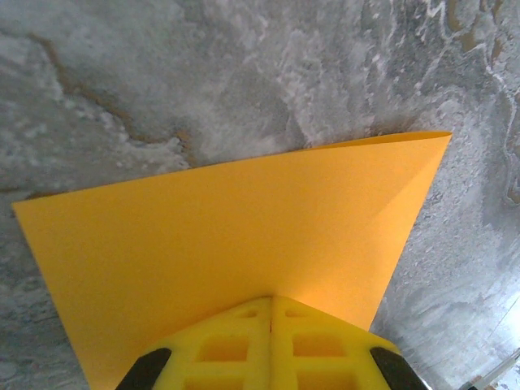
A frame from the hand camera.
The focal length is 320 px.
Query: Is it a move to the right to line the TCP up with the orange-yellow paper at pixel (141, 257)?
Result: No.
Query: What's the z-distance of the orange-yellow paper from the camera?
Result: 61 millimeters.
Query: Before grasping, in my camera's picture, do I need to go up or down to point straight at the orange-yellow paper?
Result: Up.
